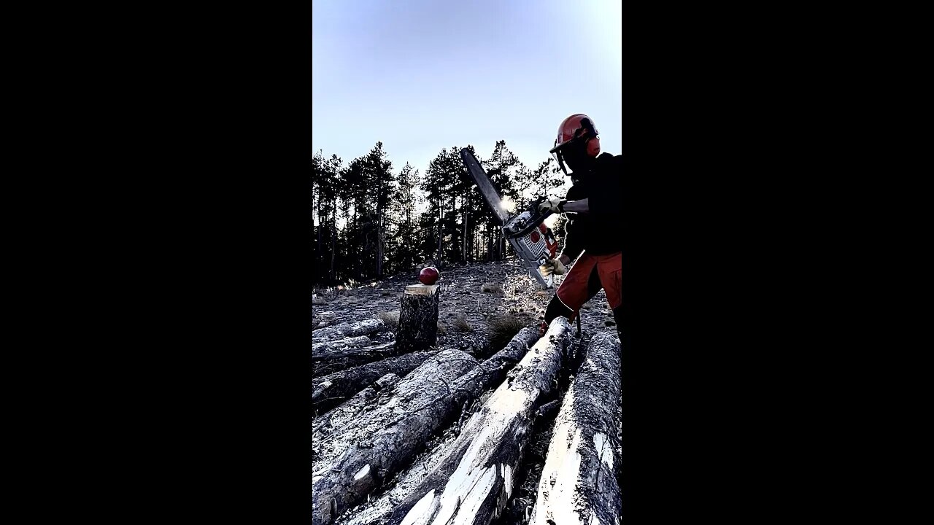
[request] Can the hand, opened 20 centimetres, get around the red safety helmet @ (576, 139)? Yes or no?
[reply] no
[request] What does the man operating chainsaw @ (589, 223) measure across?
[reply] Around 49 centimetres, I'd say.
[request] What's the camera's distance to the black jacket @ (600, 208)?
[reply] About 222 centimetres.
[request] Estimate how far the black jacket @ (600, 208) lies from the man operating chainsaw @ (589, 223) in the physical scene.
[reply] I get 25 centimetres.
